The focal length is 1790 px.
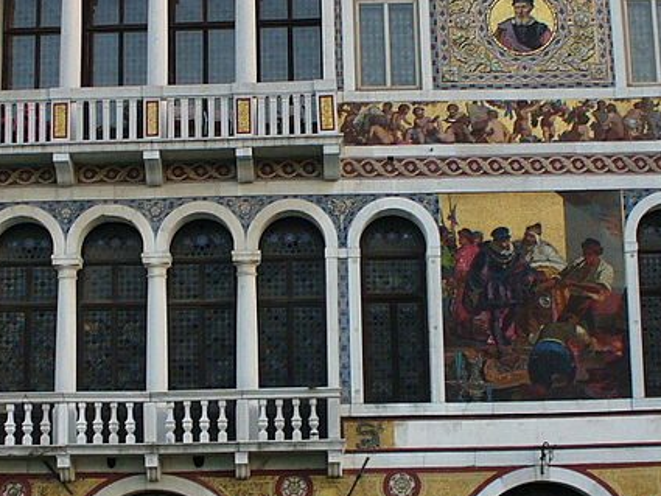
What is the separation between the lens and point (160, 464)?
2488 centimetres

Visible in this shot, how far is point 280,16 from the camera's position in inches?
1053

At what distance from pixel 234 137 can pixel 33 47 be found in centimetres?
383

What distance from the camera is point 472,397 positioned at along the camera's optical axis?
82.4ft

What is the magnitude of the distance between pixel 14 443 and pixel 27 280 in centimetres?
263

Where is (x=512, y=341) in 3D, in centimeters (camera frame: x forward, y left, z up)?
(2525, -254, -131)

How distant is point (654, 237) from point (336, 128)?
4.78 meters

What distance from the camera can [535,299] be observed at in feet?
83.3

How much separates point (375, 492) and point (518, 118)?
5.67 meters

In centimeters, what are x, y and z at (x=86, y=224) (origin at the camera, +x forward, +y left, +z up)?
(2569, 352, 34)

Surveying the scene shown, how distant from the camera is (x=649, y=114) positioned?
2578 cm

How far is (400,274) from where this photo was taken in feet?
84.4

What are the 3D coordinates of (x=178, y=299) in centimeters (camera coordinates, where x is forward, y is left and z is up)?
(2576, 220, -74)

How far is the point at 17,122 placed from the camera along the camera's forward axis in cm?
2527

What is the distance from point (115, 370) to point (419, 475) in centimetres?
458

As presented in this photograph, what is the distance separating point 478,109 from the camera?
25.8 meters

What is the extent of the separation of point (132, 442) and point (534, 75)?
7.76 m

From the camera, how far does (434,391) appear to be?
25.1 metres
